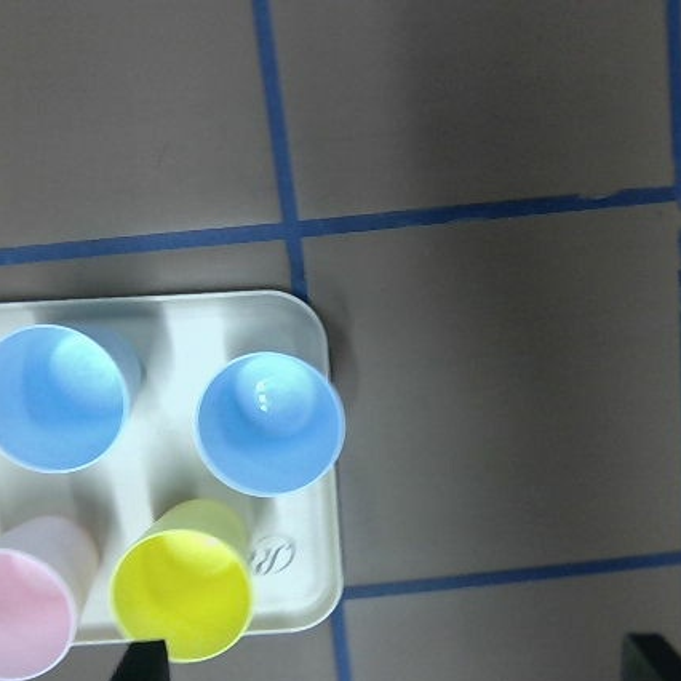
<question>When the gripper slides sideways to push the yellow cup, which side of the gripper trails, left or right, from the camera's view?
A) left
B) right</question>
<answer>B</answer>
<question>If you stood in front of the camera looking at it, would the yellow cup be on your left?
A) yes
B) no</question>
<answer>B</answer>
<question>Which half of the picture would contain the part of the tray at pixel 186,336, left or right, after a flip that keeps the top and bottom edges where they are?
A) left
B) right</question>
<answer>B</answer>
